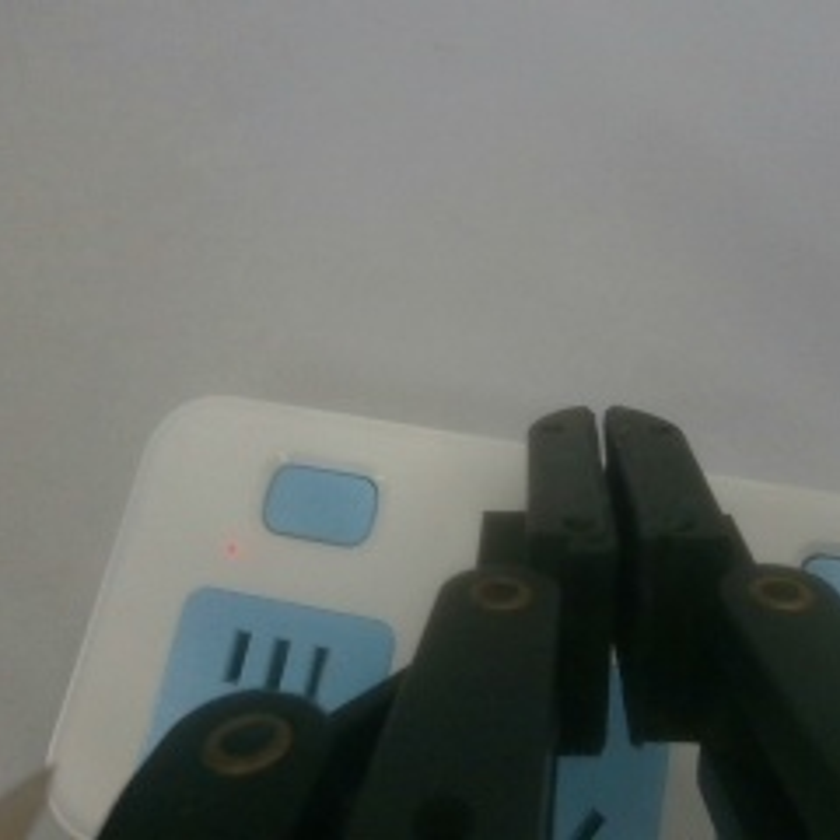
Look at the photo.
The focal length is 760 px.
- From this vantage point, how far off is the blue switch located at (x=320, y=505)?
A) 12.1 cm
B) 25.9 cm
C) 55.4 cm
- A
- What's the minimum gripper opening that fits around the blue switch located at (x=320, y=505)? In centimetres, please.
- 1.1 cm
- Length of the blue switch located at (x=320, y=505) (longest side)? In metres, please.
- 0.018 m
